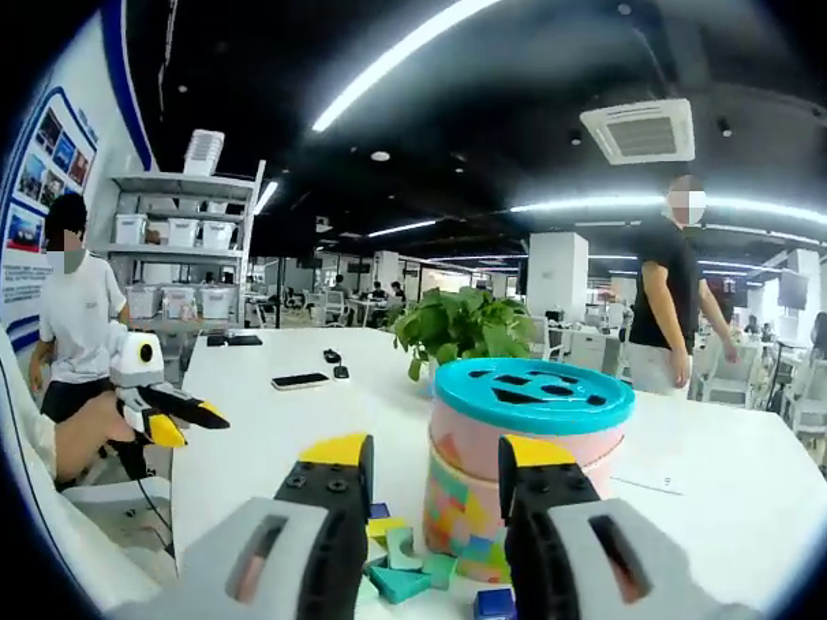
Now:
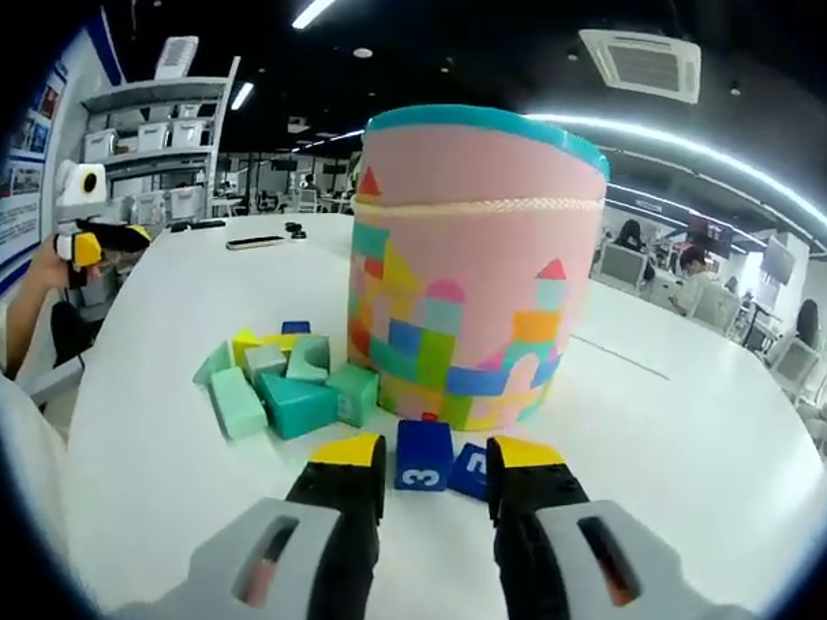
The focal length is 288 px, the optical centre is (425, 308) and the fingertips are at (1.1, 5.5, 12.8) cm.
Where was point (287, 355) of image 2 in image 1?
[384, 546]
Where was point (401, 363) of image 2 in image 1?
[475, 552]
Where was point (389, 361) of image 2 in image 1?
[465, 550]
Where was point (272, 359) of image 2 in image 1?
[376, 552]
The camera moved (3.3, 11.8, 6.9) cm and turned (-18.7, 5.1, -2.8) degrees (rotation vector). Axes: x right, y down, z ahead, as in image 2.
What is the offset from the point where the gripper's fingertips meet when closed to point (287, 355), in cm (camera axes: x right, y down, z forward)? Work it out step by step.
In image 1: (384, 546)
Lens distortion: large, but it has little effect on this depth
Without the rotation = (384, 546) rotated by (18.7, -5.1, 2.8) degrees = (359, 418)
Shift in x = 359 - 287 = 72 px
Pixels from centre = 359 - 425 = -66 px
Depth = (focal length * move right - pixels from centre * move ahead) / shift = (288 * 3.3 - (-66) * 6.9) / 72 = (950.4 - (-455.4)) / 72 = 1405.8 / 72 = 19.5 cm
Right of the camera ~ -10.4 cm
Down from the camera ~ 3.5 cm
Offset = (right, down, depth) - fingertips = (-10.4, 3.5, 19.5) - (1.1, 5.5, 12.8) = (-11.5, -2.0, 6.7) cm
Between the fingers? no
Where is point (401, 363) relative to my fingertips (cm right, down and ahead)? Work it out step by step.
In image 1: (475, 552)
Lens distortion: too large to triangulate
Depth by eye ~ 18.0 cm
Right of the camera = (x - centre x) * depth / focal length = (401 - 425) * 18.0 / 288 = -1.5 cm
Down from the camera = (y - centre y) * depth / focal length = (363 - 308) * 18.0 / 288 = 3.4 cm
Offset = (right, down, depth) - fingertips = (-1.5, 3.4, 18.0) - (1.1, 5.5, 12.8) = (-2.6, -2.1, 5.2) cm
Between the fingers? no
